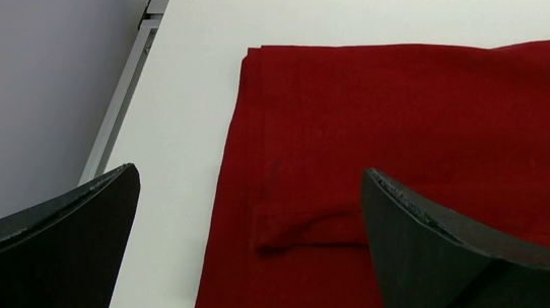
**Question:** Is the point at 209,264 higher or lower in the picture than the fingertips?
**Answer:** Lower.

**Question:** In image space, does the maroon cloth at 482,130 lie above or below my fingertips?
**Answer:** Above.

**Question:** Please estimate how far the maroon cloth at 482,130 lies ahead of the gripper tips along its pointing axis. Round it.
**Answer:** About 7 cm.

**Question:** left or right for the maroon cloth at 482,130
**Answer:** Right.

